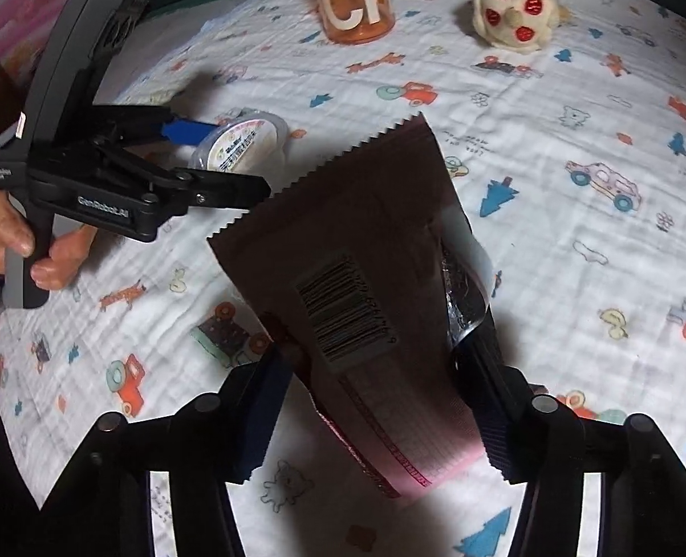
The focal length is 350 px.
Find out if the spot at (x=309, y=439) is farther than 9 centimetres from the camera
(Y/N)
Y.
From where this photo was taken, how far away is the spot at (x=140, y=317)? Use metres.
0.204 metres.
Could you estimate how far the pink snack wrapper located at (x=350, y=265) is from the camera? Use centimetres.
9.3 centimetres.
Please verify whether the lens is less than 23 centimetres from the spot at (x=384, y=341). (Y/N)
Y.
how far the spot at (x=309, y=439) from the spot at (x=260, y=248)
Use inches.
3.9 inches.
